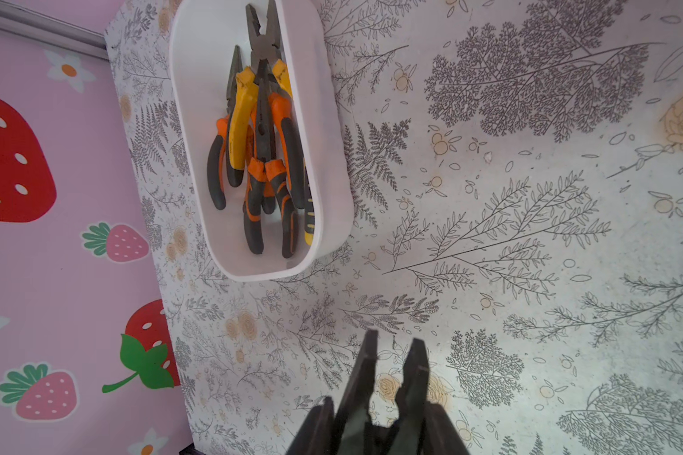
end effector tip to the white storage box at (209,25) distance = 373mm.
